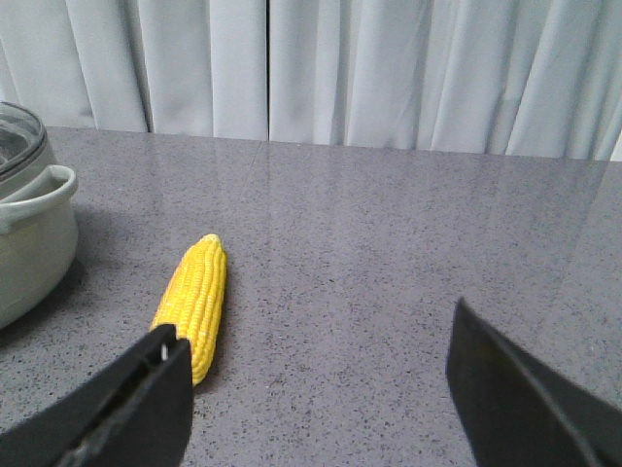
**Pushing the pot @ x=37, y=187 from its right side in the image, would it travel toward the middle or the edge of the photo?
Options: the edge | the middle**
the edge

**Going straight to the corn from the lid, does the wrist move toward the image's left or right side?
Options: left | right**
right

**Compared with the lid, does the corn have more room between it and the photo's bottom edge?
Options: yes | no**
no

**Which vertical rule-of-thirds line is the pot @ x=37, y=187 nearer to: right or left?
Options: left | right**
left

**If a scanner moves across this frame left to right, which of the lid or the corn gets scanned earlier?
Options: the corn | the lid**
the lid

